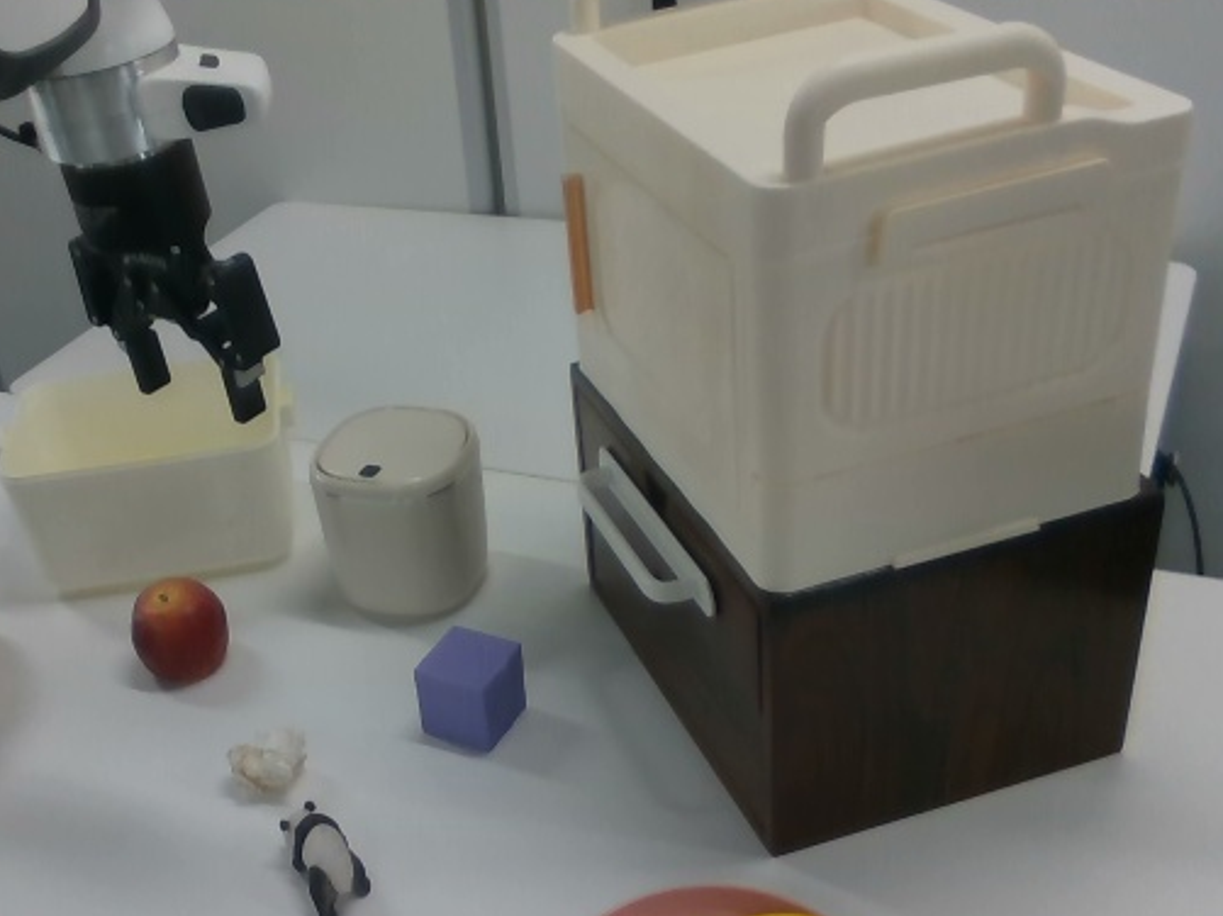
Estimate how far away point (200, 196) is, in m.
0.84
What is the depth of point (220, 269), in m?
0.82
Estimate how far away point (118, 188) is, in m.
0.80
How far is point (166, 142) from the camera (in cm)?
81.3
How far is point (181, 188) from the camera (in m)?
0.82
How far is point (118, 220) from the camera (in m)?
0.81
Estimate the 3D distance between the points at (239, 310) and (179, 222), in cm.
5.9
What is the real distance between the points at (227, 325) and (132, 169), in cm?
9.8
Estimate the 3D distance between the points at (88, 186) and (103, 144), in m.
0.03
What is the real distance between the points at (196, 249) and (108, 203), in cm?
5.5
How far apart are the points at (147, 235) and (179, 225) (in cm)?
1.9
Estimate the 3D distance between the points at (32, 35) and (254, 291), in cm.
18.9
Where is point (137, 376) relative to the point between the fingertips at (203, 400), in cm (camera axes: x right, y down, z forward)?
-4.4, -1.7, 1.4
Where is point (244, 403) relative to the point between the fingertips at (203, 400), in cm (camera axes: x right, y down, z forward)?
3.1, 0.6, -4.3
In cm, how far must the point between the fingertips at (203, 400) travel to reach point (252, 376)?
6.1
